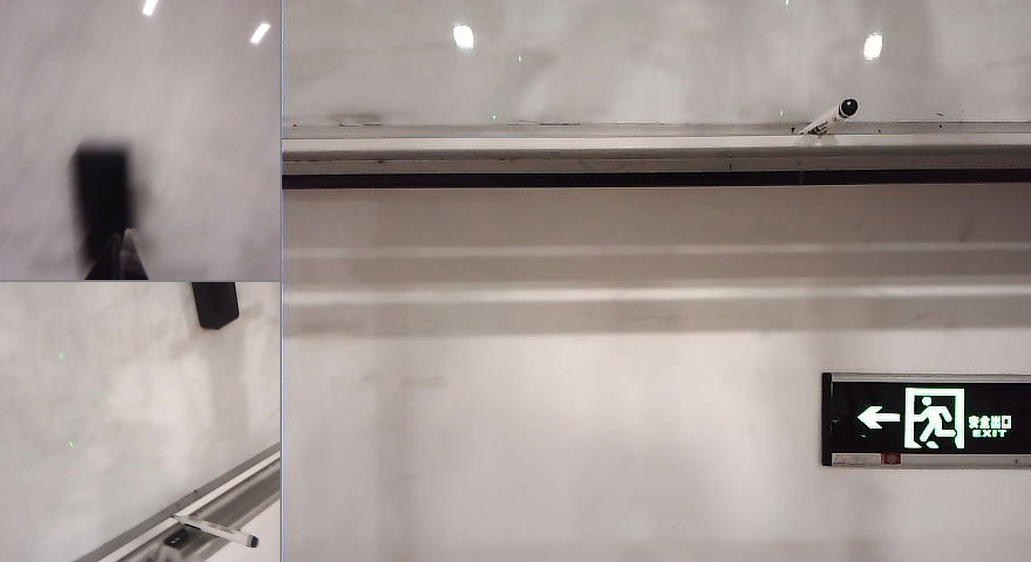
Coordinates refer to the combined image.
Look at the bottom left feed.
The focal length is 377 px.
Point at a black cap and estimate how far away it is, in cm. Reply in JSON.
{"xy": [179, 538], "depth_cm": 52.5}
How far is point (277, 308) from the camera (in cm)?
58.9
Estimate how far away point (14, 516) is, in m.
0.38
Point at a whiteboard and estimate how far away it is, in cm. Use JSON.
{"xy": [85, 384], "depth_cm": 39.5}
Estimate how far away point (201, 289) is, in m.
0.46
